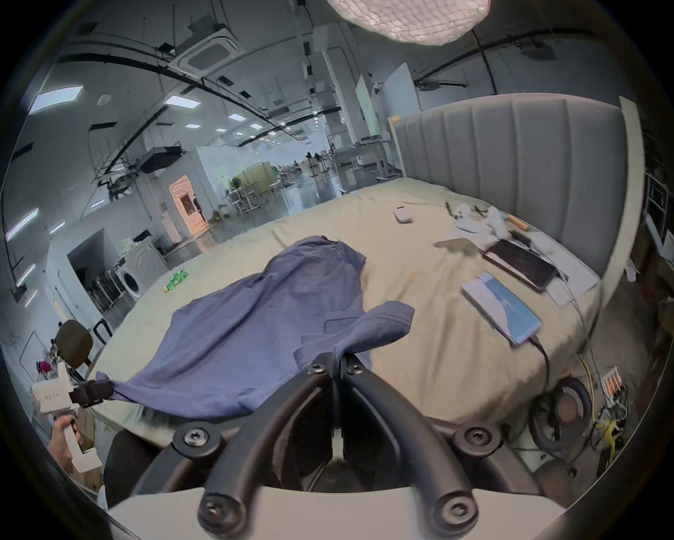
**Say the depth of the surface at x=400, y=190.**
0.869 m or so.

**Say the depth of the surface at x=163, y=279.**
1.065 m or so.

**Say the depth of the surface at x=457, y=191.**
0.649 m or so.

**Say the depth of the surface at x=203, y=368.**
0.319 m or so.

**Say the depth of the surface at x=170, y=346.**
0.406 m or so.

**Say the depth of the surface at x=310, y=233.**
0.737 m or so.

